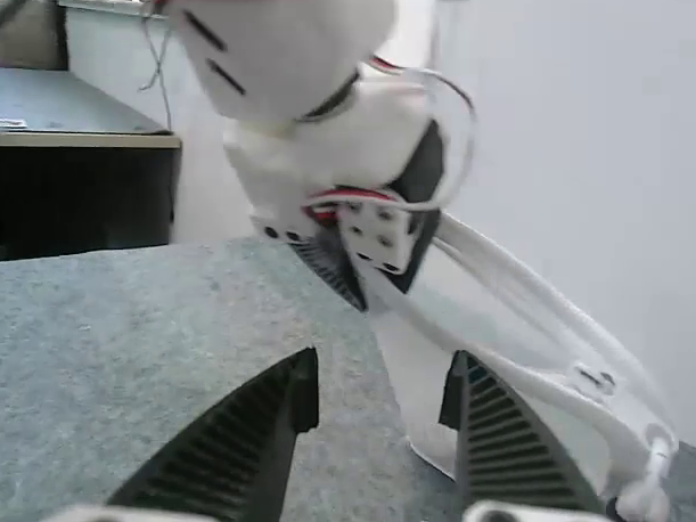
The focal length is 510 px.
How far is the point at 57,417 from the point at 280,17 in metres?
0.308

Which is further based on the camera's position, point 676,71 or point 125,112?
point 125,112

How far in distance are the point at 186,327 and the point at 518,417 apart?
390mm

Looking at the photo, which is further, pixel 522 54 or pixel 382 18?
pixel 522 54

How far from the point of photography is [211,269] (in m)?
0.558

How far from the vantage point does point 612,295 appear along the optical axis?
0.453 metres

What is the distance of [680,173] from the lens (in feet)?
1.299

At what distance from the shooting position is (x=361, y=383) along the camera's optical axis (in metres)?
0.419

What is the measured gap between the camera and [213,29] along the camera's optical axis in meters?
0.126

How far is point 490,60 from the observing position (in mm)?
519

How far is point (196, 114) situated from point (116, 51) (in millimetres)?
655

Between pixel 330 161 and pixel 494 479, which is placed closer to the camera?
pixel 494 479

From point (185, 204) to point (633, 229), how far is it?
1045 millimetres

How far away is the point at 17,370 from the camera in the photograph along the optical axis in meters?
0.362

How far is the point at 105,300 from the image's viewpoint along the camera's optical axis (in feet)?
1.522

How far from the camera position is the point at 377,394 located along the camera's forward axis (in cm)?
41.0

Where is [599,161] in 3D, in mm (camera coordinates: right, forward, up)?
(220, 445, 87)

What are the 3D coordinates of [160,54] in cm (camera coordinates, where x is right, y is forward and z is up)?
(-45.3, 125.7, 49.9)

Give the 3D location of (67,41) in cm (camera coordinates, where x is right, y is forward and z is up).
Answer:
(-110.6, 206.0, 86.6)

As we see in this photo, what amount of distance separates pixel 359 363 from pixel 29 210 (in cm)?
148.6

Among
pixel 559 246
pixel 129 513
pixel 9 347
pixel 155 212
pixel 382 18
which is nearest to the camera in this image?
pixel 129 513

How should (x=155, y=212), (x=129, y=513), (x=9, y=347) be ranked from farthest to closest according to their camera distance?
1. (x=155, y=212)
2. (x=9, y=347)
3. (x=129, y=513)
